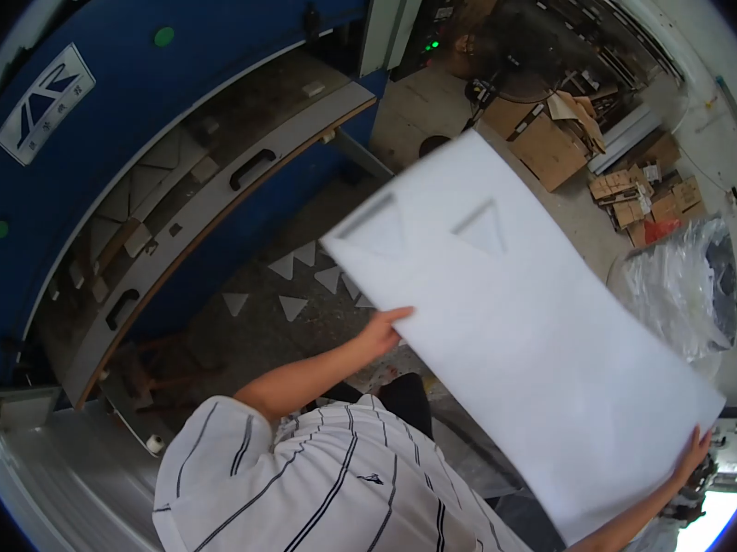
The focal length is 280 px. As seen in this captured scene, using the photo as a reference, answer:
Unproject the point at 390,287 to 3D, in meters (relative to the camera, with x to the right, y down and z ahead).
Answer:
(0.044, 0.023, 0.575)

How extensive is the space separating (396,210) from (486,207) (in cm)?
22.4

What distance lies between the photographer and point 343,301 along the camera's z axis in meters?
1.542

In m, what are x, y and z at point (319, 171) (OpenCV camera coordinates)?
(-0.297, -0.622, 1.596)

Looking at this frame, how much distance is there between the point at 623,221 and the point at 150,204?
3.449 m

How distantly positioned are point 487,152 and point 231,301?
4.692 ft

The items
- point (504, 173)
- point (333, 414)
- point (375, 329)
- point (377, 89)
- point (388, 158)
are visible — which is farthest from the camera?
point (388, 158)

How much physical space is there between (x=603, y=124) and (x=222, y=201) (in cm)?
283.8

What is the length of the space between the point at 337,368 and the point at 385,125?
180.9cm

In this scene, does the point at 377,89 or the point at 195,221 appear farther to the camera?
the point at 377,89

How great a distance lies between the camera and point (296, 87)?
701 millimetres

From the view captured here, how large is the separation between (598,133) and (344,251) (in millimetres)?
2595

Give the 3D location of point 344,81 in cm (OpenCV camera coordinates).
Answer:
(-7.7, -61.6, 74.0)

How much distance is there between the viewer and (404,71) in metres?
0.956

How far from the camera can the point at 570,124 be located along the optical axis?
4.820 ft

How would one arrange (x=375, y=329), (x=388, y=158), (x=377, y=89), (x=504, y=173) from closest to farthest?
(x=375, y=329), (x=504, y=173), (x=377, y=89), (x=388, y=158)

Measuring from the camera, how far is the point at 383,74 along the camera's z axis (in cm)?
89.4

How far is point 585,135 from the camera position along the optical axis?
4.718 feet

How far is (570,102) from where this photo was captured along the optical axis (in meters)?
1.503

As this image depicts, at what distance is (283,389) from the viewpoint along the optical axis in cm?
43.0

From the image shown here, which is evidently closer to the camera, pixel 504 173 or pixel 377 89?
pixel 504 173

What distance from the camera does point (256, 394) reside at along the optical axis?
1.316ft

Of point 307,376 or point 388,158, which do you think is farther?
point 388,158
